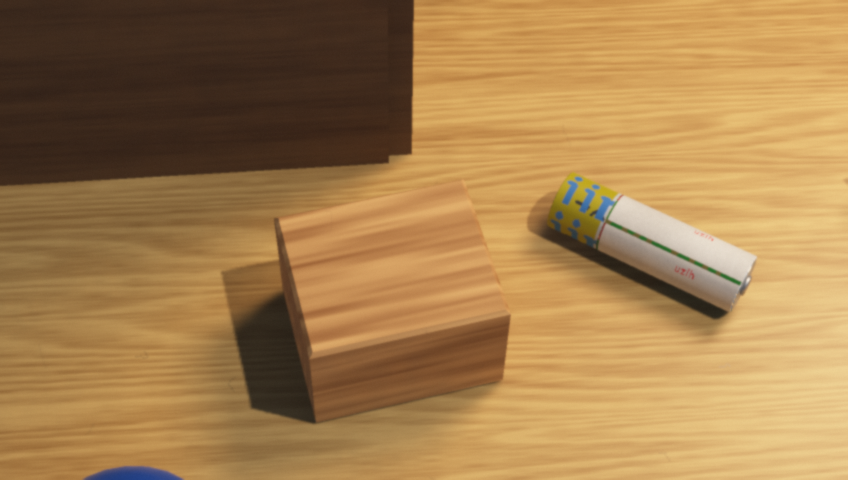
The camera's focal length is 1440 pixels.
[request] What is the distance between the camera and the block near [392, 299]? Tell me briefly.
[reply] 44.4 cm from the camera.
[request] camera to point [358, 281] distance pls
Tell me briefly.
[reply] 44.7 cm or so.
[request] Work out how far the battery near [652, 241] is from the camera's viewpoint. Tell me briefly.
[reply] Around 48.8 cm.
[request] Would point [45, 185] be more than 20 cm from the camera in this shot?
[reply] yes
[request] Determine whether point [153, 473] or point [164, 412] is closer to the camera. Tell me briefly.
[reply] Looks like point [153, 473].
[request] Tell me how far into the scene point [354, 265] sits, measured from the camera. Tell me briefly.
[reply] Looks like 45.1 cm.
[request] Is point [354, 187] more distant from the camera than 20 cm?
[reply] yes
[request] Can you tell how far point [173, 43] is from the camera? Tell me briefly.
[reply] Roughly 46.7 cm.
